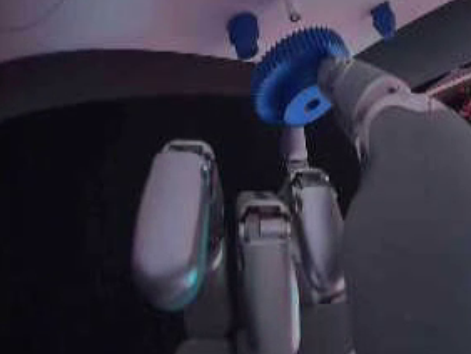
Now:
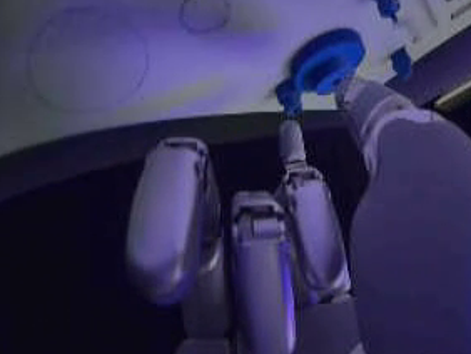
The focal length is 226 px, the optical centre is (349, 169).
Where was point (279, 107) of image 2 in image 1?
[233, 51]
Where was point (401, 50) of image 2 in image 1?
[384, 6]
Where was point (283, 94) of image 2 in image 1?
[235, 32]
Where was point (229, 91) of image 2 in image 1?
[170, 16]
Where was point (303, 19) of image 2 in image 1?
out of view
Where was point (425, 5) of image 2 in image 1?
out of view
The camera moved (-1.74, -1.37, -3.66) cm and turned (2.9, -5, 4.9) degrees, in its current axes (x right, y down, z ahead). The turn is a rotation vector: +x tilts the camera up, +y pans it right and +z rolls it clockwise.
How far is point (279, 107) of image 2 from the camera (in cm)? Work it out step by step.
In image 1: (233, 51)
Lens distortion: too large to triangulate
Estimated depth: about 21.8 cm
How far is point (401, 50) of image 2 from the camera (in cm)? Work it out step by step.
In image 1: (384, 6)
Lens distortion: too large to triangulate
Estimated depth: about 22.4 cm
